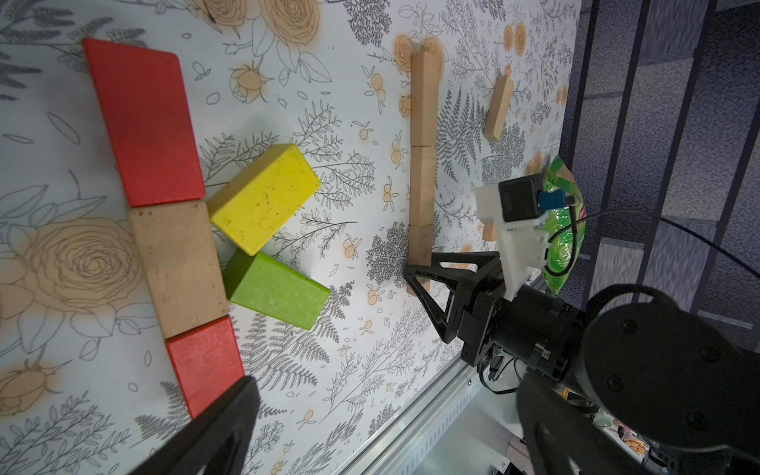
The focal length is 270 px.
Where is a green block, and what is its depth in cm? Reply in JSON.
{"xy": [265, 285], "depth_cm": 15.6}
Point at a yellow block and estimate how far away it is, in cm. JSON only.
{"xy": [251, 206], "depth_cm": 14.3}
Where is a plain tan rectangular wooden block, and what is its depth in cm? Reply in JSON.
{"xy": [172, 236], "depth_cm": 12.2}
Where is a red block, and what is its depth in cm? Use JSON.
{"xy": [135, 75], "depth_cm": 10.5}
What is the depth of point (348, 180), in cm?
22.0
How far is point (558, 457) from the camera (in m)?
0.07
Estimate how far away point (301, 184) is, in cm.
16.0
